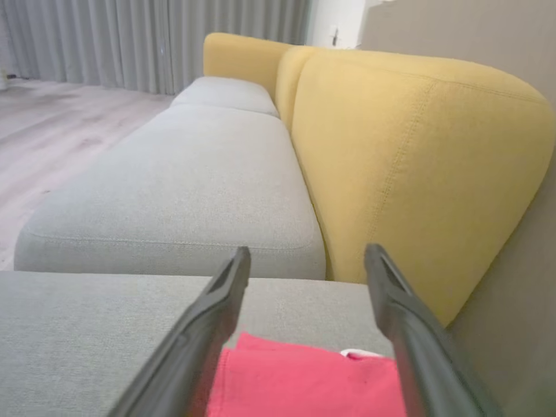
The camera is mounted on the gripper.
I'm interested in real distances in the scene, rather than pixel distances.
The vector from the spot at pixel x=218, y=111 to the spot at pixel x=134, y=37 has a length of 2.53 metres.
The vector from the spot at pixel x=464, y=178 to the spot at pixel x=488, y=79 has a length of 0.14 metres.
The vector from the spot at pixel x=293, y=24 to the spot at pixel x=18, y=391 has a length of 3.59 metres.
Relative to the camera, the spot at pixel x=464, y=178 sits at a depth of 0.41 metres.
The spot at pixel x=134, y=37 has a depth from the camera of 3.08 metres.
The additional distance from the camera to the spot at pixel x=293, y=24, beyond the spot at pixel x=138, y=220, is 2.61 metres.
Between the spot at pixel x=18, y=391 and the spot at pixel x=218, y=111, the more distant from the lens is the spot at pixel x=218, y=111.
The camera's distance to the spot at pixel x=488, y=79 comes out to 0.39 metres.
